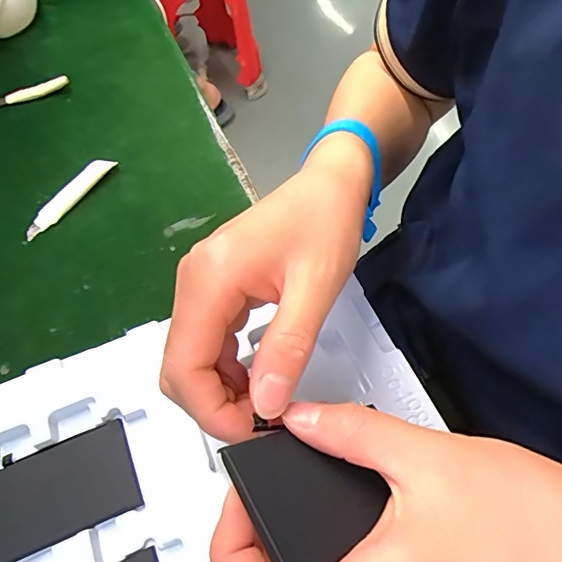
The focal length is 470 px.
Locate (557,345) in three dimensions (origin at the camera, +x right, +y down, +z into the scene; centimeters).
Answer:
(12.3, 2.9, 21.0)

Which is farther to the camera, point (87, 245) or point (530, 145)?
point (87, 245)

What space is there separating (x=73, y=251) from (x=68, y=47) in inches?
10.06

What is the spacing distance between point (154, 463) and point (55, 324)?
0.435 ft

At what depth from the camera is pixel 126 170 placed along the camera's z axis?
15.83 inches

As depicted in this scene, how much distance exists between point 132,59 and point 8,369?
1.098ft

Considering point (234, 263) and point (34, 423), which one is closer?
point (234, 263)

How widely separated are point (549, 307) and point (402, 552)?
124 millimetres

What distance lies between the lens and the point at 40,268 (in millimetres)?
355

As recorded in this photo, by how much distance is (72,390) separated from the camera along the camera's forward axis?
0.277 metres

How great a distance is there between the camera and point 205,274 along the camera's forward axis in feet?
0.583

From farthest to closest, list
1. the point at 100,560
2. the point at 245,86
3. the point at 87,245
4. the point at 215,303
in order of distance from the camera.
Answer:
the point at 245,86 → the point at 87,245 → the point at 100,560 → the point at 215,303

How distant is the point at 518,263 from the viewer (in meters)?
0.206

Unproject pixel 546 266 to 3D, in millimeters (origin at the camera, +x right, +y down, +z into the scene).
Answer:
(112, -6, 200)

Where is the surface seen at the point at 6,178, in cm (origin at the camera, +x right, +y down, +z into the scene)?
(-23.4, -8.7, 40.3)

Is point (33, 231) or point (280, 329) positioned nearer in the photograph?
point (280, 329)

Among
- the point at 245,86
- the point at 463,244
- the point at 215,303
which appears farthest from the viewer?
the point at 245,86

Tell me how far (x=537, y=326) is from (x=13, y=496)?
28.0cm

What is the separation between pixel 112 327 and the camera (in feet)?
1.083

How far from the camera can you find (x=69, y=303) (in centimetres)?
33.8

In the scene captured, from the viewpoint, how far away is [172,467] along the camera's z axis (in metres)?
0.255

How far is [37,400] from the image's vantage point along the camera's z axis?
27.4 cm

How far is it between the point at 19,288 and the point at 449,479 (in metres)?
0.315
